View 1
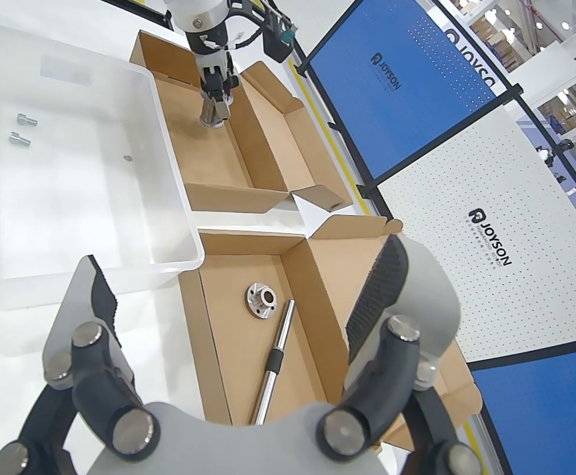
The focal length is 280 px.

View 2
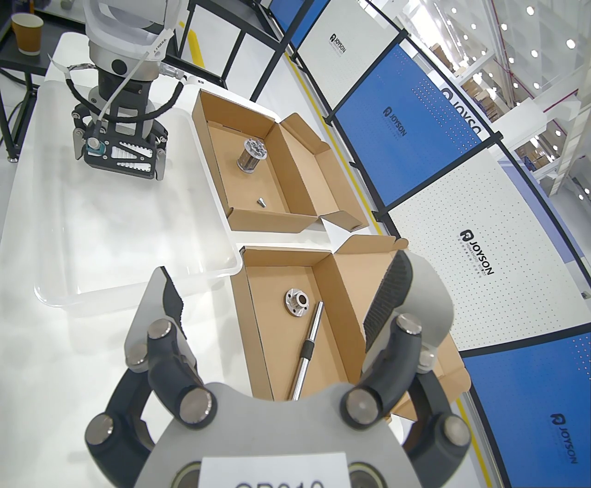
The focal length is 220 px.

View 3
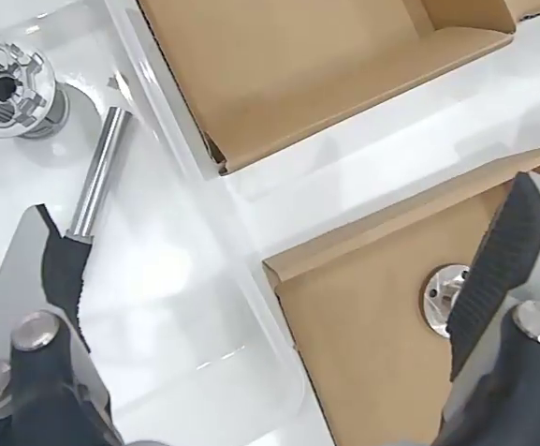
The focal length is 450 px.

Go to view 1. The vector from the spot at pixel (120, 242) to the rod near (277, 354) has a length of 0.250 m.
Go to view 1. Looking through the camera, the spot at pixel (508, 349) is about 1.762 m away.
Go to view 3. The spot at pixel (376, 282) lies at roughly 0.348 m from the camera.
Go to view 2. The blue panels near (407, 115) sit 2.075 m from the camera.
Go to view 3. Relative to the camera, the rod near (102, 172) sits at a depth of 0.317 m.
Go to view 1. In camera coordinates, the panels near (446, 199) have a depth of 2.038 m.
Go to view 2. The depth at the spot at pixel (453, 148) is 1.847 m.
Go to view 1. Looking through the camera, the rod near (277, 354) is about 0.387 m away.
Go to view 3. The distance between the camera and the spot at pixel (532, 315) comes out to 0.077 m.
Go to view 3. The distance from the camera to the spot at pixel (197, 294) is 0.335 m.
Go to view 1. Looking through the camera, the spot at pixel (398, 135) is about 2.244 m away.
